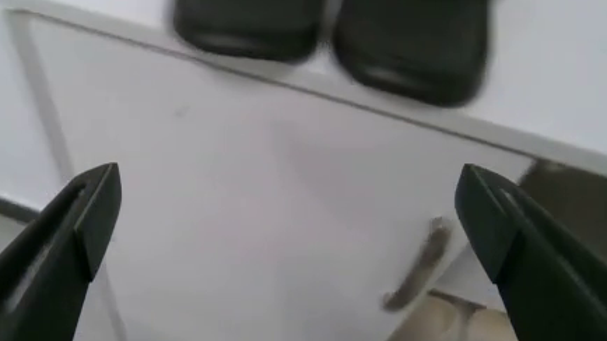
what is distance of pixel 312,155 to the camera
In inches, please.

10.4 inches

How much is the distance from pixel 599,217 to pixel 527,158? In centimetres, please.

38.5 centimetres

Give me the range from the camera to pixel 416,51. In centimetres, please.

22.4 centimetres

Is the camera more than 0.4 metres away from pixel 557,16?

no

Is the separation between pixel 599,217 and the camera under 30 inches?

yes

